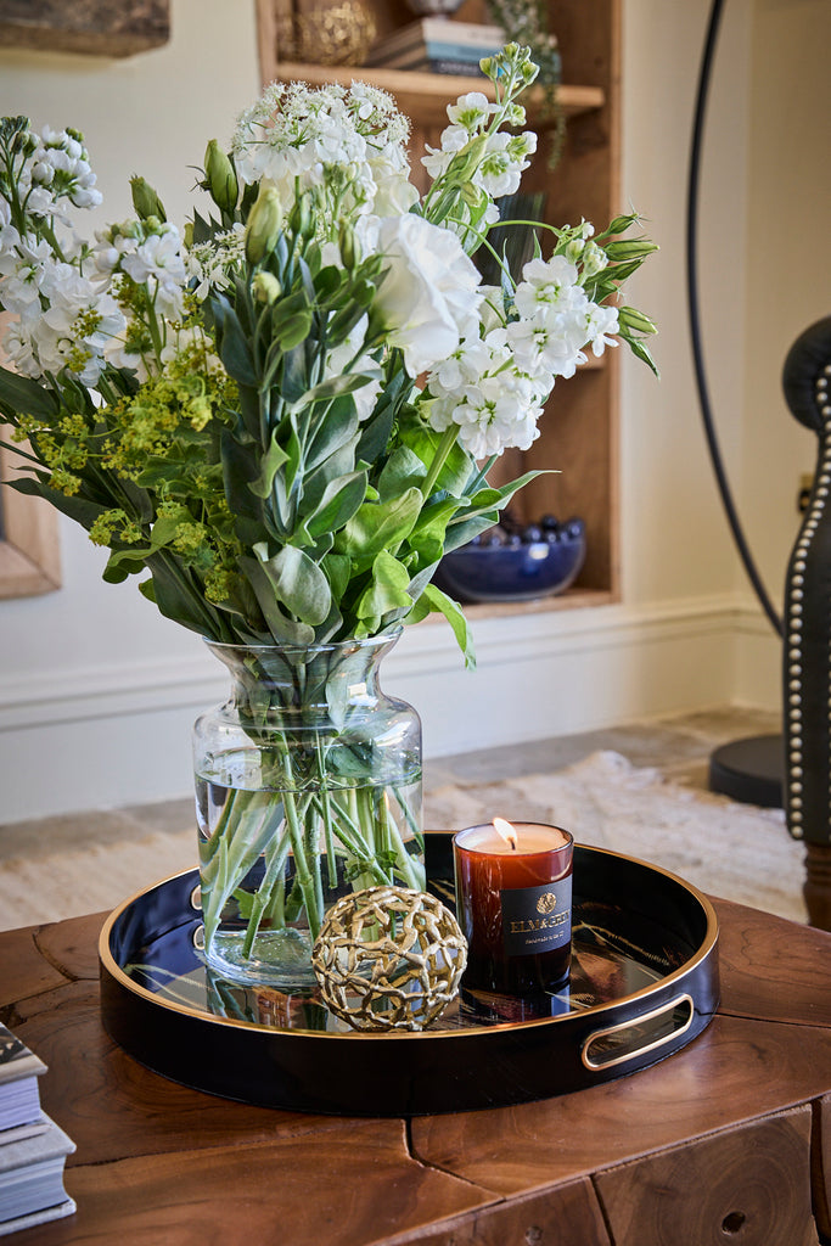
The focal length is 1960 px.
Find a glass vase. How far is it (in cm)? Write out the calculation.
Position in the image: (301, 801)
Endpoints: (260, 981), (335, 644)
Apparent span = sqrt((335 - 260)^2 + (981 - 644)^2) = 345 px
Physical span: about 23.2 cm
Depth = focal length * physical span / apparent span = 1960 * 23.2 / 345 = 131.8 cm
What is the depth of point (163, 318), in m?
1.225
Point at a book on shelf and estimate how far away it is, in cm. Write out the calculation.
Position in the image: (437, 39)
Endpoints: (370, 49), (504, 34)
Apparent span = sqrt((504 - 370)^2 + (49 - 34)^2) = 135 px
Physical span: about 23.0 cm
Depth = focal length * physical span / apparent span = 1960 * 23.0 / 135 = 333.9 cm
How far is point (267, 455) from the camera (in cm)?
117.0
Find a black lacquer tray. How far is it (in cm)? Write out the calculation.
Position in the image: (448, 1056)
Endpoints: (108, 1027), (717, 987)
Apparent span = sqrt((717 - 108)^2 + (1027 - 987)^2) = 610 px
Physical span: about 39.5 cm
Depth = focal length * physical span / apparent span = 1960 * 39.5 / 610 = 126.9 cm
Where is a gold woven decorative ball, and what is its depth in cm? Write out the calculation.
Position in the image: (388, 958)
Endpoints: (315, 974), (466, 943)
Apparent span = sqrt((466 - 315)^2 + (974 - 943)^2) = 154 px
Physical span: about 9.8 cm
Depth = focal length * physical span / apparent span = 1960 * 9.8 / 154 = 124.7 cm
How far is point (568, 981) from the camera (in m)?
1.365
